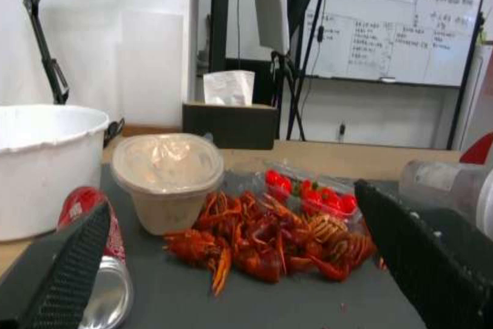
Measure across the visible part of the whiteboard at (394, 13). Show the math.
True size ≈ 131.0 cm
Edge pixels: (320, 8), (476, 20)
Size in pixels = sqrt((476 - 320)^2 + (20 - 8)^2) = 156 px
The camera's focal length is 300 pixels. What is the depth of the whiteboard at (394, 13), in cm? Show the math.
Distance from the camera = focal length * true size / size in pixels = 300 * 131.0 / 156 = 251.9 cm
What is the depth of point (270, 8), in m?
1.345
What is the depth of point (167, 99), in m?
0.760
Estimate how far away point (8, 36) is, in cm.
76.6
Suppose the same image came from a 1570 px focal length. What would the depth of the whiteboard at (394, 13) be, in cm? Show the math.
Distance from the camera = focal length * true size / size in pixels = 1570 * 131.0 / 156 = 1318.4 cm
